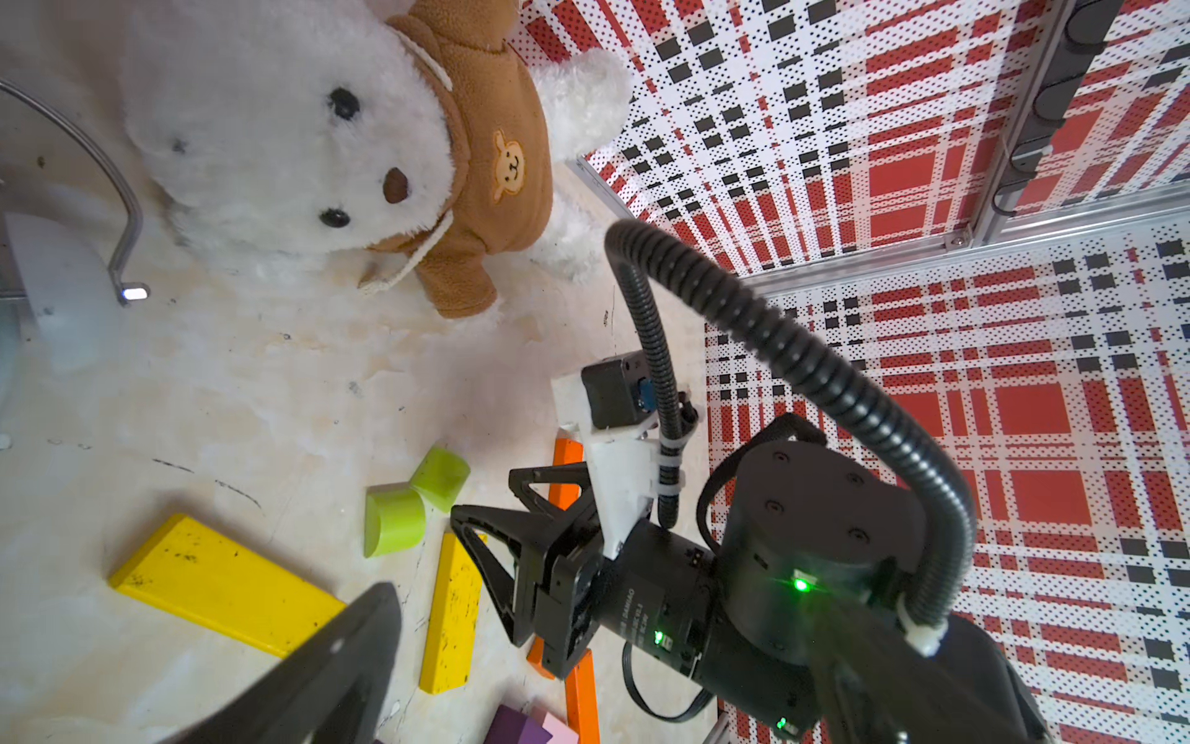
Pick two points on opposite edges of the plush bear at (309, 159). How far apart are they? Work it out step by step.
Real span ≈ 24.8 cm
Opposite edges: (144, 159), (567, 159)
Span in pixels = 567 - 144 = 423 px
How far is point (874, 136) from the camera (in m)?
0.496
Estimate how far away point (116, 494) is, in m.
0.169
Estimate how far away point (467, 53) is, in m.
0.227
